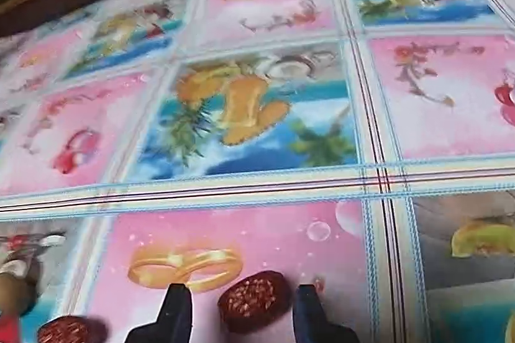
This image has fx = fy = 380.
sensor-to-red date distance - 14.0 centimetres
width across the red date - 2.0 centimetres
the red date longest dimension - 3.1 centimetres
